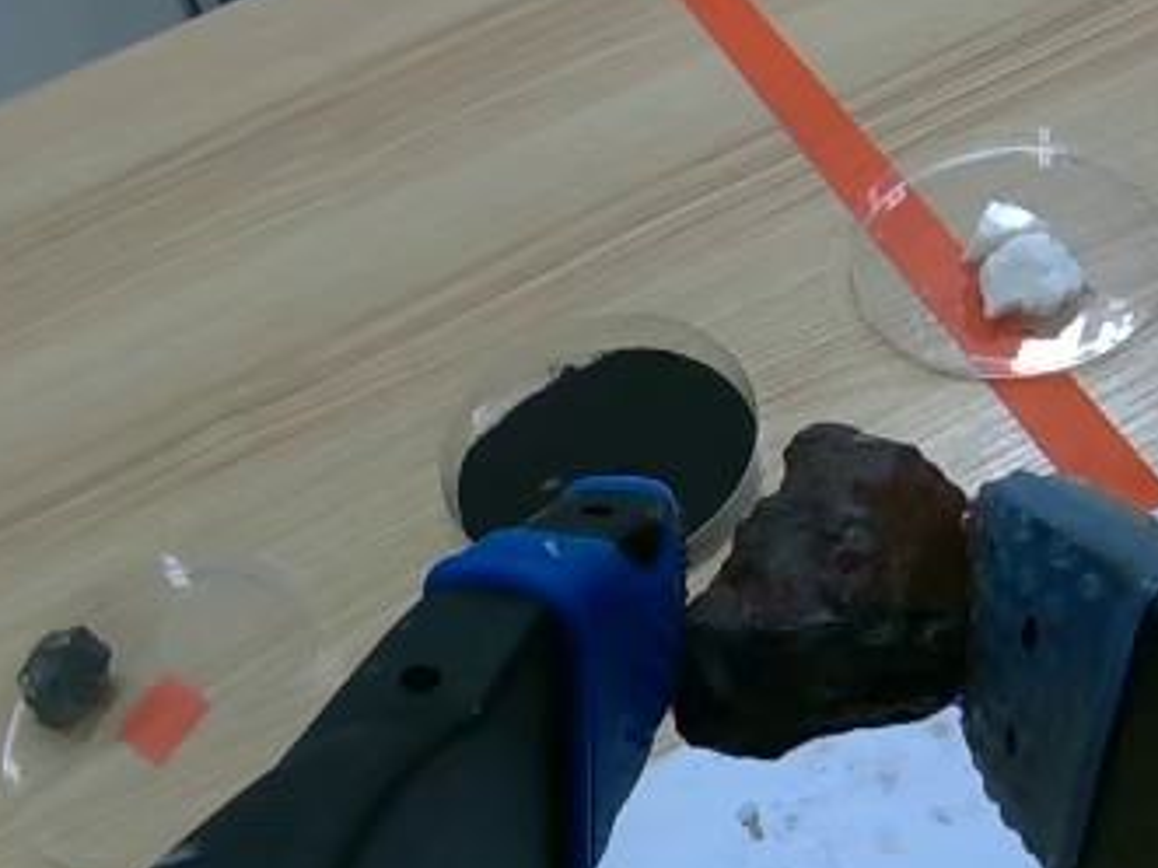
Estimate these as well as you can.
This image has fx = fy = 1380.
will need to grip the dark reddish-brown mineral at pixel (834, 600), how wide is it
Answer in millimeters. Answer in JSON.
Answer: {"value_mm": 26}
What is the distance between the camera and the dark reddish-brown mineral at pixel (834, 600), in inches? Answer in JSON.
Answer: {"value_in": 5.3}
